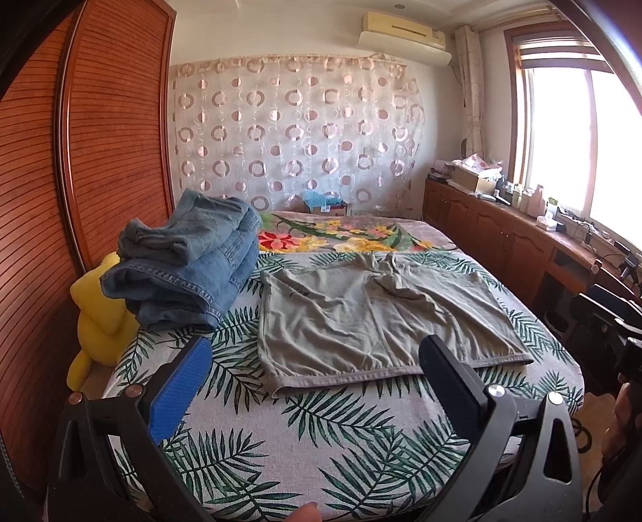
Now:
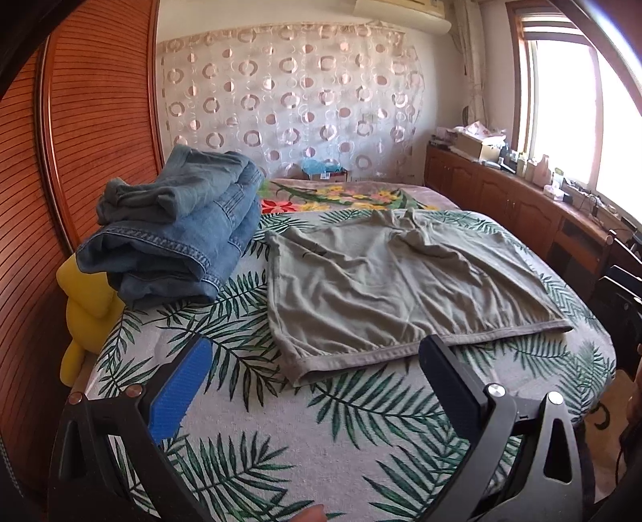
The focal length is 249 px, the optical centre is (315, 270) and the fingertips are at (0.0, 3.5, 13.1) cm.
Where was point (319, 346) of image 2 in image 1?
[294, 369]
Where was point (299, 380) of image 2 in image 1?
[276, 393]
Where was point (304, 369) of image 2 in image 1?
[280, 385]
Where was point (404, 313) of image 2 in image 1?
[367, 347]
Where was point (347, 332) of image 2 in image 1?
[317, 360]
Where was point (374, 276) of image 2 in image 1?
[347, 315]
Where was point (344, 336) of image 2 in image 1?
[314, 363]
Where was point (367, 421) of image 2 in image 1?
[326, 427]
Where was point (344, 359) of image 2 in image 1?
[312, 380]
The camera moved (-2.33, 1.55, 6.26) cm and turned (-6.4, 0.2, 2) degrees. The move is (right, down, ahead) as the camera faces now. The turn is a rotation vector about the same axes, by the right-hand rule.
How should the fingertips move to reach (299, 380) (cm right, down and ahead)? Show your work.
Same point in image 1: (276, 393)
Lens distortion: too large to triangulate
Estimated depth ≈ 18.2 cm
Right of the camera ≈ -1.2 cm
Down from the camera ≈ 8.6 cm
From the fingertips = (right, down, depth) − fingertips = (-1.2, 8.6, 18.2) − (0.0, 3.5, 13.1) = (-1.2, 5.1, 5.1) cm
Between the fingers? no
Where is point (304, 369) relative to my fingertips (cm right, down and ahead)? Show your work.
Same point in image 1: (280, 385)
Lens distortion: too large to triangulate
Estimated depth ≈ 16.7 cm
Right of the camera ≈ -0.8 cm
Down from the camera ≈ 7.1 cm
From the fingertips = (right, down, depth) − fingertips = (-0.8, 7.1, 16.7) − (0.0, 3.5, 13.1) = (-0.8, 3.6, 3.6) cm
Between the fingers? no
